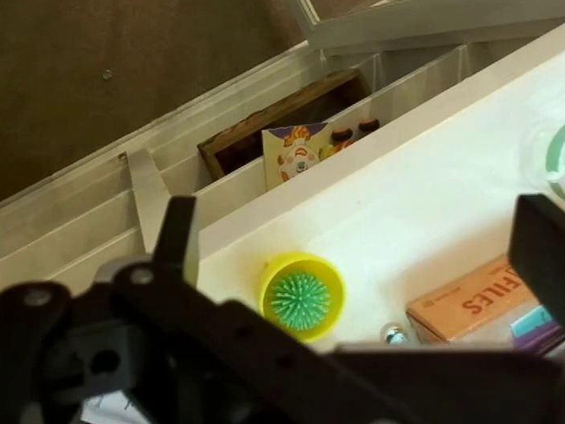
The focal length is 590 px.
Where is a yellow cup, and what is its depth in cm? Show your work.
Position in the image: (340, 294)
Endpoints: (263, 268), (339, 317)
Span in pixels = sqrt((339 - 263)**2 + (317 - 268)**2) = 90 px
Physical span ~ 6.0 cm
Depth = focal length * physical span / span in pixels = 590 * 6.0 / 90 = 39.3 cm
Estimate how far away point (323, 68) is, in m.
1.366
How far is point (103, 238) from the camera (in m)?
1.017
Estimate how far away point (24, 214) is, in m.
1.297
